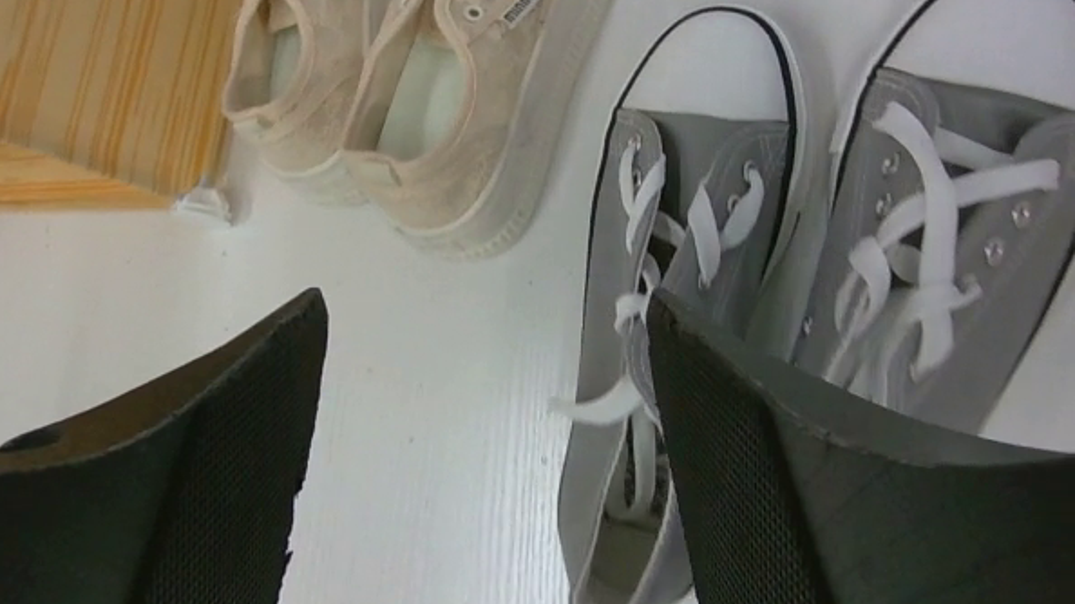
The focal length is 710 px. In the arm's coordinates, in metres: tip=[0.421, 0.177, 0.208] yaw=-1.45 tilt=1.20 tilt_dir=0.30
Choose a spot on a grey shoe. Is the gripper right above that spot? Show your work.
Grey shoe: at (703, 170)
Spot straight below the gripper: (623, 355)
Offset right in the image ≈ 0.032 m
Offset up in the image ≈ 0.070 m
Image right, in the arm's axes = (cos(yaw), sin(yaw)) = (cos(-1.45), sin(-1.45)) = (0.121, -0.993)
Image up, in the arm's axes = (-sin(yaw), cos(yaw)) = (0.993, 0.121)
Move = offset right · image right + offset up · image up = 0.032 · (0.121, -0.993) + 0.070 · (0.993, 0.121) = (0.073, -0.023) m
Target = tip + move = (0.421, 0.177) + (0.073, -0.023) = (0.494, 0.154) m
Distance to move = √(0.073² + (-0.023)²) = 0.077 m
Lined up (within 0.02 m)? 0.077 ≥ 0.02, so no
